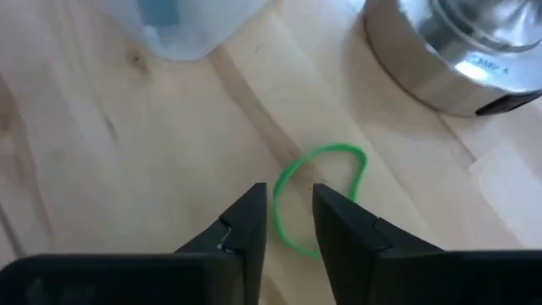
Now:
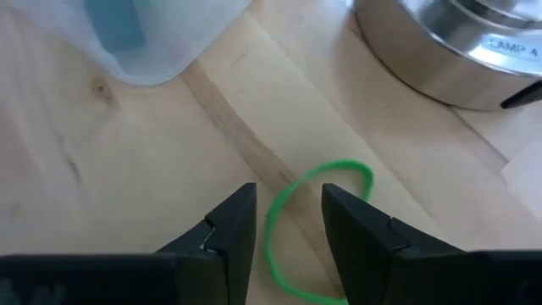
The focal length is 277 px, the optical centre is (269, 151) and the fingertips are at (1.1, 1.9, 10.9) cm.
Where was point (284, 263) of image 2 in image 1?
[288, 225]
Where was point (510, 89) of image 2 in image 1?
[484, 100]
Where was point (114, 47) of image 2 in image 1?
[156, 24]
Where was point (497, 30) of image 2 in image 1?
[479, 49]
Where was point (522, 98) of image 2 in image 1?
[493, 108]
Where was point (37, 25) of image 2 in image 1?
out of view
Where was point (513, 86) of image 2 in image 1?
[487, 98]
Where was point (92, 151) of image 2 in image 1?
[127, 113]
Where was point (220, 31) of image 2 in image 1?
[243, 23]
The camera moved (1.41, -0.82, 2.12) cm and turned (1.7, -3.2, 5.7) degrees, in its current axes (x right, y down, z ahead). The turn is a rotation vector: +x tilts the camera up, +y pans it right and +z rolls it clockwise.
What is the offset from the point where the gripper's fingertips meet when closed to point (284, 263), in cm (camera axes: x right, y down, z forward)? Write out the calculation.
In image 1: (288, 225)
Lens distortion: small
Corrected for the turn = (288, 225) rotated by (-1.7, 3.2, -5.7) degrees = (312, 231)
Shift in y = 231 - 263 = -32 px
Pixels from centre = 231 - 151 = 80 px
Depth = (focal length · move down - pixels from centre · move ahead) / shift = (277 · (-0.82) - 80 · 2.12) / (-32) = (-227.14 - 169.6) / (-32) = -396.74 / (-32) = 12.4 cm
Right of the camera = (x - centre x) · depth / focal length = (284 - 269) · 12.4 / 277 = 0.7 cm
Down from the camera = (y - centre y) · depth / focal length = (263 - 151) · 12.4 / 277 = 5.0 cm
Offset = (right, down, depth) - fingertips = (0.7, 5.0, 12.4) - (1.1, 1.9, 10.9) = (-0.4, 3.1, 1.5) cm
Between the fingers? no
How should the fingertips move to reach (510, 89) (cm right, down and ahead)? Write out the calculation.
In image 1: (484, 100)
Lens distortion: small
Corrected for the turn = (484, 100) rotated by (-1.7, 3.2, -5.7) degrees = (502, 84)
Shift in x = 502 - 510 = -8 px, too small to triangulate
Depth ≈ 13.1 cm
Right of the camera ≈ 11.6 cm
Down from the camera ≈ -3.0 cm
Offset = (right, down, depth) - fingertips = (11.6, -3.0, 13.1) - (1.1, 1.9, 10.9) = (10.5, -4.9, 2.2) cm
Between the fingers? no
